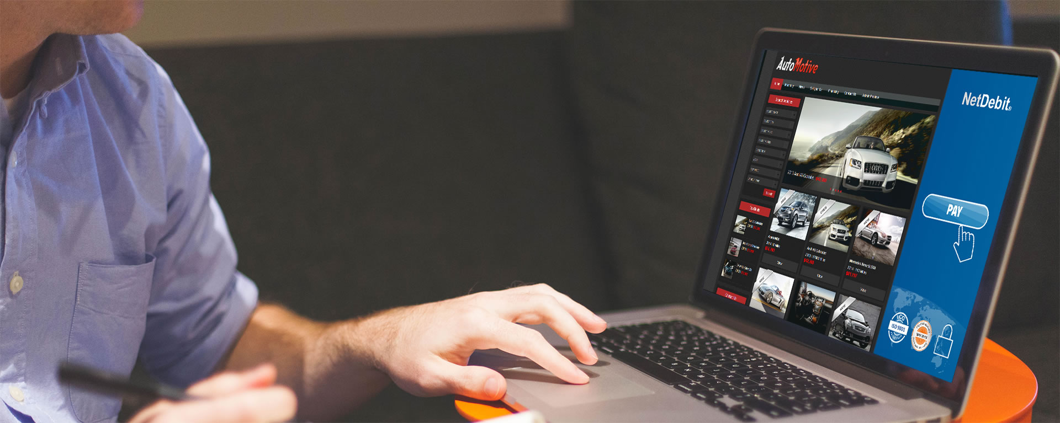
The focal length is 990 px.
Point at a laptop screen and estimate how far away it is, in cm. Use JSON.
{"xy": [870, 199], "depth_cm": 74.5}
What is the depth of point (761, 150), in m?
0.843
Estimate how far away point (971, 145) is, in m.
0.700
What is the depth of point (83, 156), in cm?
86.5
